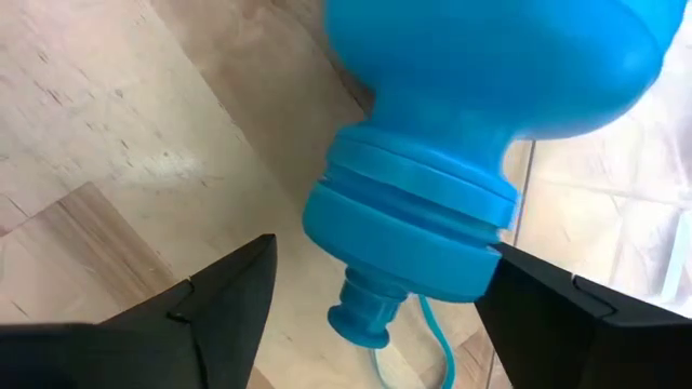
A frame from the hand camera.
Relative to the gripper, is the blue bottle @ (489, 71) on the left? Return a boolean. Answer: False
